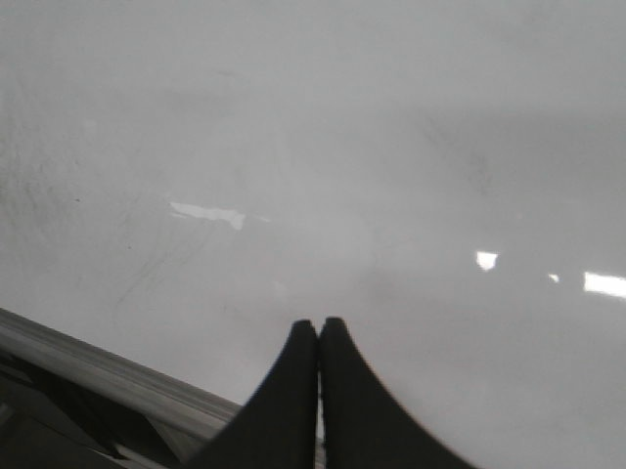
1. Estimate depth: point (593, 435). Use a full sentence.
From the lens, point (593, 435) is about 6.1 in away.
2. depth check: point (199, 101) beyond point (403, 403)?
Yep.
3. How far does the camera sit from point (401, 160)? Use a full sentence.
The camera sees point (401, 160) at a depth of 7.1 in.
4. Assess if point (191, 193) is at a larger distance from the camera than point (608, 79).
Yep.
